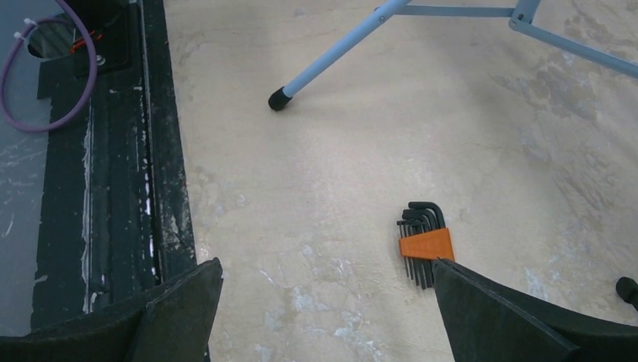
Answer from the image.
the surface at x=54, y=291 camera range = 34.6 centimeters.
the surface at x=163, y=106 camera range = 44.7 centimeters.
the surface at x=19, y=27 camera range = 52.6 centimeters.
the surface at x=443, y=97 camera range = 41.1 centimeters.
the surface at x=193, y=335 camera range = 11.6 centimeters.
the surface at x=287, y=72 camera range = 45.1 centimeters.
